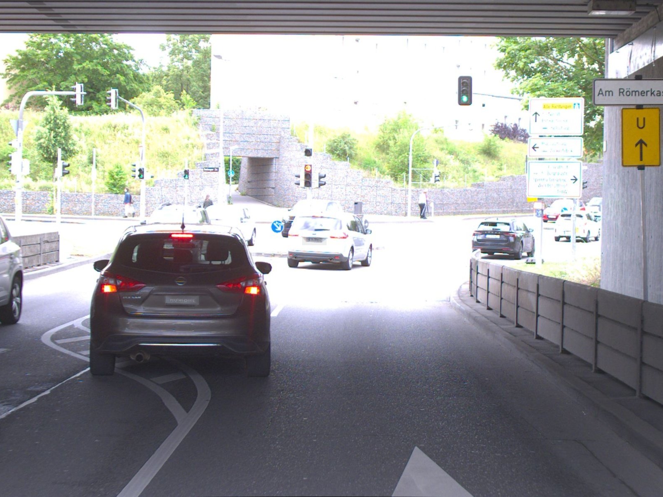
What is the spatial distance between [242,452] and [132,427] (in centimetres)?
139

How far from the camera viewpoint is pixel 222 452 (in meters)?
9.59

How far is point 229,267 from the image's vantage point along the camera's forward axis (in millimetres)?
13249

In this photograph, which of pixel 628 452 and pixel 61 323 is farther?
pixel 61 323

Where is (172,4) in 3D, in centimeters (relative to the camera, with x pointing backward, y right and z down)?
(-2246, -253, -385)

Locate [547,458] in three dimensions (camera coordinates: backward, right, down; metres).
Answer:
(-9.51, 1.44, 1.39)

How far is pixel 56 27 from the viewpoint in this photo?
82.6 ft

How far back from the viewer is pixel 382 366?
51.5 feet

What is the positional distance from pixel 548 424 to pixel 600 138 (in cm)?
3465

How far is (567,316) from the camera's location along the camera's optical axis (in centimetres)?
1655

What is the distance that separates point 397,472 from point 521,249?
4182 centimetres

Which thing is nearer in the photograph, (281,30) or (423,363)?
(423,363)

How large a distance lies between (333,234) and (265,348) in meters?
26.8

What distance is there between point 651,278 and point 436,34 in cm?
588

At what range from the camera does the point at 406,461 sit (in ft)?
30.9

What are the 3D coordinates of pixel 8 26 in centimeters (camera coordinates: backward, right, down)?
(-2520, -576, -393)

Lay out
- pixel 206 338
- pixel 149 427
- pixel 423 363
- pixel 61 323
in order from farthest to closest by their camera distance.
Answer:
pixel 61 323 → pixel 423 363 → pixel 206 338 → pixel 149 427

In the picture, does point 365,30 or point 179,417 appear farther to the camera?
point 365,30

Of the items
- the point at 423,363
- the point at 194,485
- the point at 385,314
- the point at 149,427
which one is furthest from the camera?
the point at 385,314

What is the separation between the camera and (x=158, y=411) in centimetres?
1152

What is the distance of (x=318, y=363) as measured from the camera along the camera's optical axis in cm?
1591

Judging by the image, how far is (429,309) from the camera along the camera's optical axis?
2664 cm

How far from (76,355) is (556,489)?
9.02 meters
